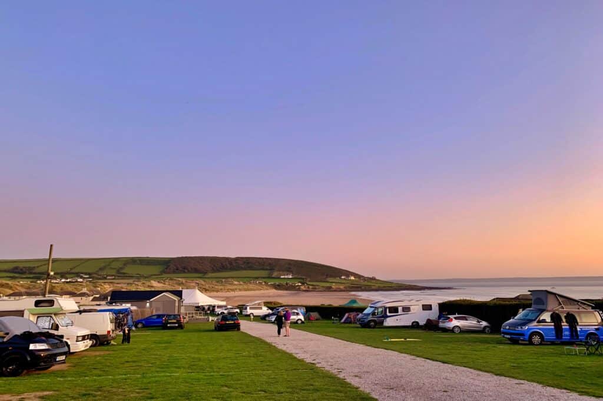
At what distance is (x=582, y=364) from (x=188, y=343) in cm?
1772

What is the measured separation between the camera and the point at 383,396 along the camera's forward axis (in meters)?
10.7

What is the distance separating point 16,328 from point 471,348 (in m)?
17.6

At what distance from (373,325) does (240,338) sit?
14.6 meters

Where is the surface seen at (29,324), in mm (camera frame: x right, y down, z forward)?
(-9533, 4360, 17453)

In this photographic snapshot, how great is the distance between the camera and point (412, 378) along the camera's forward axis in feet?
43.2

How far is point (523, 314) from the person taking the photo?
25.6 m

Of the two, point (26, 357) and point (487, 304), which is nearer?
point (26, 357)

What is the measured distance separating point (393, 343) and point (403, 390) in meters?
13.1

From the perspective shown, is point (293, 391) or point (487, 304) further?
point (487, 304)

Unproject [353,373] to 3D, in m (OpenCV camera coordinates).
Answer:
(1.45, 4.87, 14.00)

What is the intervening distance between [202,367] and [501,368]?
9236mm

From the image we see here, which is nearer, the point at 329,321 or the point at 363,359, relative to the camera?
the point at 363,359

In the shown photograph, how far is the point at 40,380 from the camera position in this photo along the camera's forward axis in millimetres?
14000

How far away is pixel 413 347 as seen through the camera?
22125 millimetres

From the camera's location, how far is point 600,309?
97.3ft

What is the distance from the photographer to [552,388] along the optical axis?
11695mm

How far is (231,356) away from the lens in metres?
18.8

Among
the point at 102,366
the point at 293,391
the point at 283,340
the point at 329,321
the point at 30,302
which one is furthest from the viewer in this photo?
the point at 329,321

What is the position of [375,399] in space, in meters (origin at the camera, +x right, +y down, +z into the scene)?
(1.53, 4.14, 10.35)

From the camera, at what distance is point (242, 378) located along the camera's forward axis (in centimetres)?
1343

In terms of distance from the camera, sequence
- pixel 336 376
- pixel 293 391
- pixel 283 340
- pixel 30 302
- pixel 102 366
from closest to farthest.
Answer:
pixel 293 391
pixel 336 376
pixel 102 366
pixel 30 302
pixel 283 340

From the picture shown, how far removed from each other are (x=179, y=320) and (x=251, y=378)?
29.4 meters
